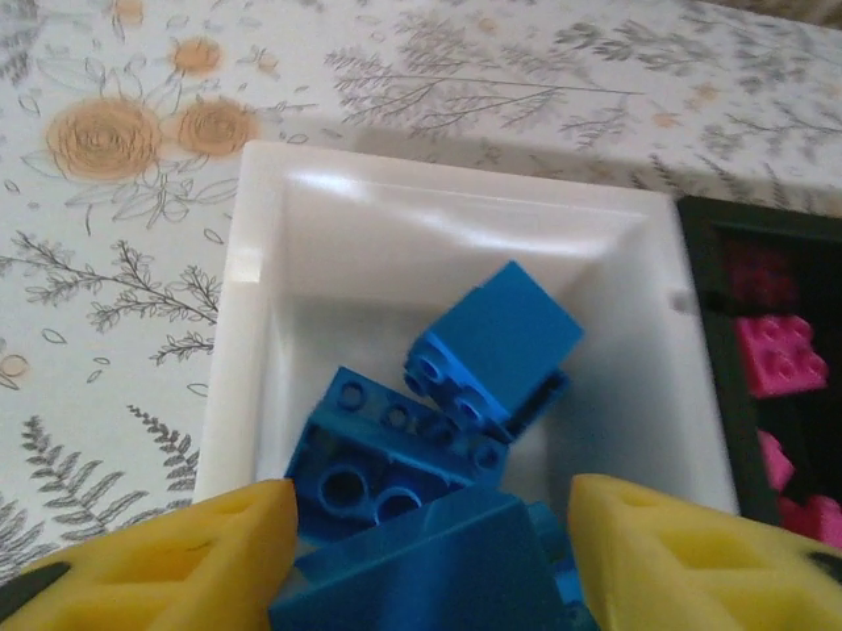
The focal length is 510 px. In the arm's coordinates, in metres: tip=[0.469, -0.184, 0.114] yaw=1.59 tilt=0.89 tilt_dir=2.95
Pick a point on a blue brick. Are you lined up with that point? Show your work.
Blue brick: at (421, 572)
Spot straight below the gripper: (435, 503)
Error right in the picture ≈ -0.006 m
Error up in the picture ≈ -0.011 m
Picture right, in the arm's axes = (cos(yaw), sin(yaw)) = (cos(1.59), sin(1.59)) = (-0.019, 1.000)
Picture up, in the arm's axes = (-sin(yaw), cos(yaw)) = (-1.000, -0.019)
Move = error right * picture right + error up * picture up = -0.006 * (-0.019, 1.000) + (-0.011) * (-1.000, -0.019) = (0.011, -0.006) m
Goal = tip + move = (0.469, -0.184) + (0.011, -0.006) = (0.480, -0.190) m
Distance to move = sqrt(0.011^2 + (-0.006)^2) = 0.013 m
Lined up (within 0.02 m)? 0.013 < 0.02, so yes
